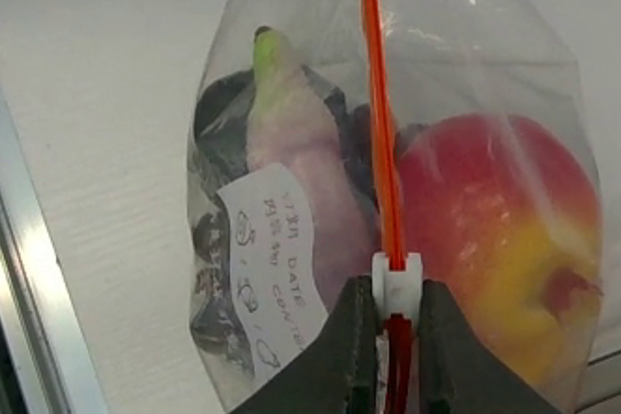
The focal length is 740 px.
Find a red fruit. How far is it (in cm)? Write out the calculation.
Position in the image: (502, 207)
Opposite edges: (427, 130), (594, 327)
Apparent size = √((594 - 427)² + (327 - 130)²) = 258 px
True size ≈ 8.2 cm
Depth = focal length · true size / apparent size = 740 · 8.2 / 258 = 23.5 cm
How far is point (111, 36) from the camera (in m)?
0.358
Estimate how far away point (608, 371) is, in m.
0.348
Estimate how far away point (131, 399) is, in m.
0.316
